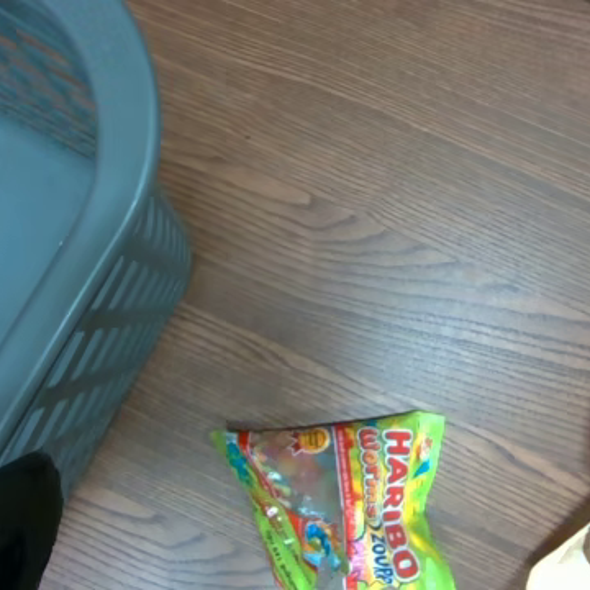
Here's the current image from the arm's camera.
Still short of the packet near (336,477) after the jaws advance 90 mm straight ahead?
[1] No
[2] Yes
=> [2] Yes
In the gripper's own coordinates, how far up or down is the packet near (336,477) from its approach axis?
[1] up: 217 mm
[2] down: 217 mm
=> [2] down: 217 mm
